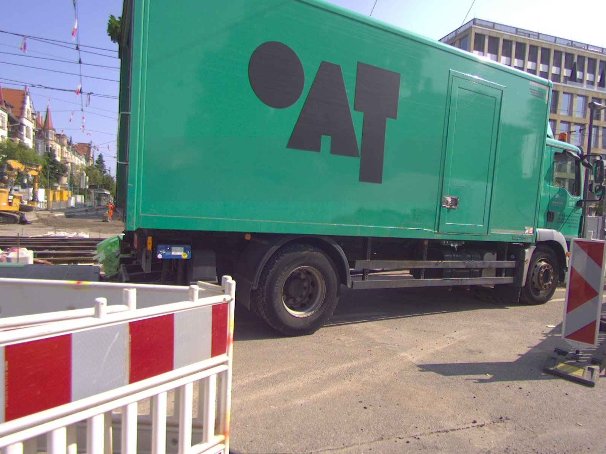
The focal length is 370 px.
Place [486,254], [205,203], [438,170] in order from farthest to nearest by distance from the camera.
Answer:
[486,254] > [438,170] > [205,203]

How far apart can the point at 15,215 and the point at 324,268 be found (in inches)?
1108

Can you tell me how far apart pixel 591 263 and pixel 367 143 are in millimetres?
2600

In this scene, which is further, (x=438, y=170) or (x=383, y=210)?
(x=438, y=170)

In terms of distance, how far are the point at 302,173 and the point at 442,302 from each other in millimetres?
3563

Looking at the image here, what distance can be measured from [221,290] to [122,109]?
11.9 ft

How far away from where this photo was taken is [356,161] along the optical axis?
14.7 ft

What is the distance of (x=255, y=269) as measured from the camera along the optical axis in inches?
157

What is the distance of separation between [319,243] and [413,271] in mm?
2109

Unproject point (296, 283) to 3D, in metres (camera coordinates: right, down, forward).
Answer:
(-0.09, 0.67, 4.58)

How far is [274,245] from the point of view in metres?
4.19

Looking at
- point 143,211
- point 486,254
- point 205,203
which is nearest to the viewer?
point 143,211

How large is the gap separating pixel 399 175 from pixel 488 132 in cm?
180

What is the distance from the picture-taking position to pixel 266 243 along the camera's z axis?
4.09 m

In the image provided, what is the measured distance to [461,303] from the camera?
626 centimetres

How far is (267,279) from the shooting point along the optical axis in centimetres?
397

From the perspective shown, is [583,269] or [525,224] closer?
[583,269]

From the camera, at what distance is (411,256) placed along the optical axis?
241 inches

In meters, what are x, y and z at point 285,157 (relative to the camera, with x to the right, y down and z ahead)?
(-0.19, -0.73, 4.06)

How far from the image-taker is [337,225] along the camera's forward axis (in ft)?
14.7

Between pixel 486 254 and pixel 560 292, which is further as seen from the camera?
pixel 486 254

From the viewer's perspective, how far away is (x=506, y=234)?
19.6 ft

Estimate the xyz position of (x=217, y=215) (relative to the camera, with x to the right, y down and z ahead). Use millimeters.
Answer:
(-870, -115, 3739)
